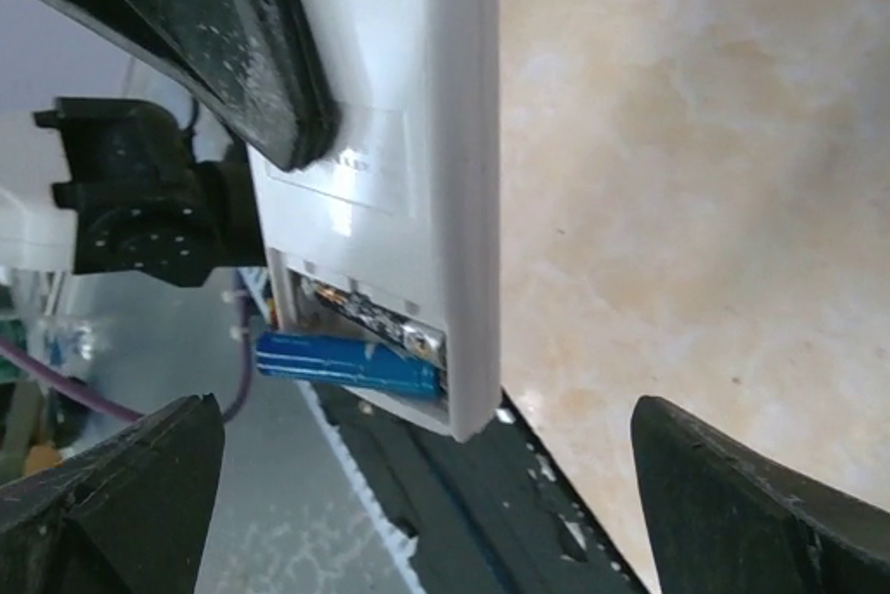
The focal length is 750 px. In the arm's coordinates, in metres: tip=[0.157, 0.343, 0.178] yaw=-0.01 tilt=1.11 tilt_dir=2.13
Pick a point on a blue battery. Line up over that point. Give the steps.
Blue battery: at (348, 362)
Going straight down, the gripper lands at: (425, 409)
Error right in the picture ≈ -0.014 m
Error up in the picture ≈ 0.009 m
Picture right, in the arm's axes = (cos(yaw), sin(yaw)) = (cos(-0.01), sin(-0.01)) = (1.000, -0.010)
Picture up, in the arm's axes = (-sin(yaw), cos(yaw)) = (0.010, 1.000)
Move = error right × picture right + error up × picture up = -0.014 × (1.000, -0.010) + 0.009 × (0.010, 1.000) = (-0.014, 0.009) m
New position = tip + move = (0.157, 0.343) + (-0.014, 0.009) = (0.143, 0.352) m
Length of the move = √((-0.014)² + 0.009²) = 0.017 m
Already lined up (within 0.02 m)? 0.017 < 0.02, so yes
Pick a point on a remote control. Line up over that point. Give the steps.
Remote control: at (400, 146)
Going straight down, the gripper lands at: (425, 409)
Error right in the picture ≈ 0.021 m, ignoring height (the point only appears left of the landing spot because of the viewpoint)
Error up in the picture ≈ 0.046 m
Picture right, in the arm's axes = (cos(yaw), sin(yaw)) = (cos(-0.01), sin(-0.01)) = (1.000, -0.010)
Picture up, in the arm's axes = (-sin(yaw), cos(yaw)) = (0.010, 1.000)
Move = error right × picture right + error up × picture up = 0.021 × (1.000, -0.010) + 0.046 × (0.010, 1.000) = (0.021, 0.046) m
New position = tip + move = (0.157, 0.343) + (0.021, 0.046) = (0.178, 0.389) m
Length of the move = √(0.021² + 0.046²) = 0.051 m
Already lined up (within 0.02 m)? 0.051 ≥ 0.02, so no
